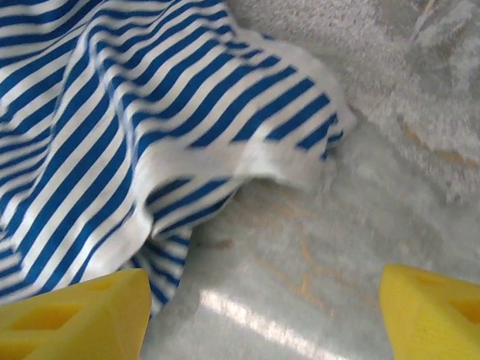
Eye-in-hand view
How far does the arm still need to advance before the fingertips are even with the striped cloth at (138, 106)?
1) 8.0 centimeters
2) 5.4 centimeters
2)
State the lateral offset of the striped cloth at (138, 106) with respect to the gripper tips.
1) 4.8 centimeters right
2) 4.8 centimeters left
2)
